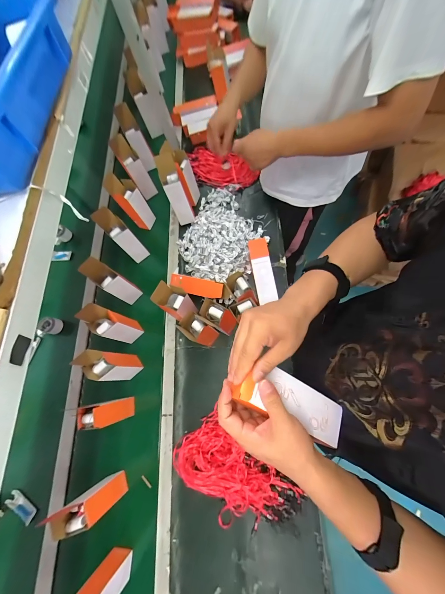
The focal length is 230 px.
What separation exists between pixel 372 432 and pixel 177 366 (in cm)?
58.8

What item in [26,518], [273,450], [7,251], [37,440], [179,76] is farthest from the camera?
[179,76]

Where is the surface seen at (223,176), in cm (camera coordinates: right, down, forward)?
(0.5, -51.6, 98.1)

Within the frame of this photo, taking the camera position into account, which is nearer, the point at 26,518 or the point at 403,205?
the point at 403,205

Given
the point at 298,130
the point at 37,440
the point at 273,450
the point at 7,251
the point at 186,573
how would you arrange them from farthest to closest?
the point at 37,440
the point at 186,573
the point at 298,130
the point at 7,251
the point at 273,450

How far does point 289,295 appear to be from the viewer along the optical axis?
0.337m

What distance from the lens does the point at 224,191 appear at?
3.144ft

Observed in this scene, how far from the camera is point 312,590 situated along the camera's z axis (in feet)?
1.856

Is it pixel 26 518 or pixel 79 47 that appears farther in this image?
pixel 26 518

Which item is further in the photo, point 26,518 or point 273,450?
point 26,518

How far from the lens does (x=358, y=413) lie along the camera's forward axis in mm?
323

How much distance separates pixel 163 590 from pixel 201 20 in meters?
2.121

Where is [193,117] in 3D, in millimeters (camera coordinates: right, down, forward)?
(-130, -804, 1021)

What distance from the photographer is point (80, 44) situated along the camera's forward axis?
49.3 cm

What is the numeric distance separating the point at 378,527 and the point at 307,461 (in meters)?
0.103

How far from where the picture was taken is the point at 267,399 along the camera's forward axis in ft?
0.963

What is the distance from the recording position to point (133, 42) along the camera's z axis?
0.732 meters

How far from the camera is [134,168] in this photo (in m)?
0.910

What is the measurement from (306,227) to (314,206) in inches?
3.45

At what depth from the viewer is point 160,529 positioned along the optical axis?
0.655m

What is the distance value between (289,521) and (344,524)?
47.3cm

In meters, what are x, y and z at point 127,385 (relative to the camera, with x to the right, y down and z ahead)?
(-0.358, 0.336, 0.862)

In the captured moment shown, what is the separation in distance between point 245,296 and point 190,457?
0.498m
